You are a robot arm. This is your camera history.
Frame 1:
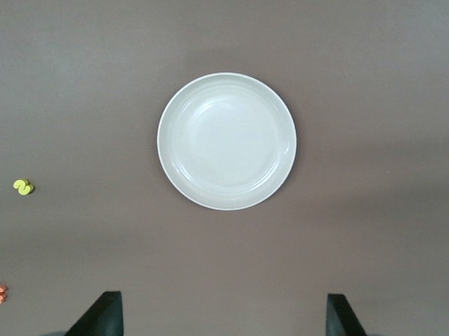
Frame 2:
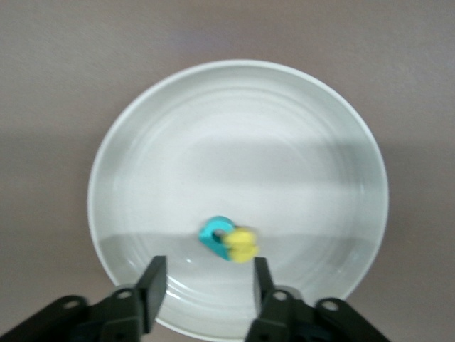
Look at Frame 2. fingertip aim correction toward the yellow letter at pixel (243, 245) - 2.1 centimetres to the right, then 0.3 centimetres up
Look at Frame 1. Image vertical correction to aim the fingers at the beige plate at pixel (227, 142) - up
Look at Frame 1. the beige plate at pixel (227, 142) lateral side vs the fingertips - left
